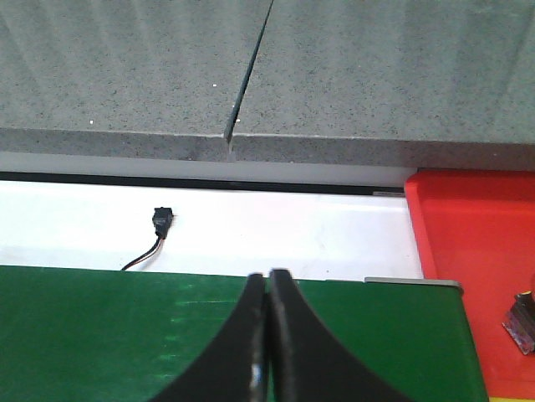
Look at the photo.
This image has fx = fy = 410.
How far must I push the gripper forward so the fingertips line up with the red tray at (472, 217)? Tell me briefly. Around 34.7cm to go.
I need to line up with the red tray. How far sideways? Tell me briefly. Looks like 23.7cm to the right.
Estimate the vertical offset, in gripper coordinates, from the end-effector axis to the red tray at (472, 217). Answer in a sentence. It's 12.7cm down.
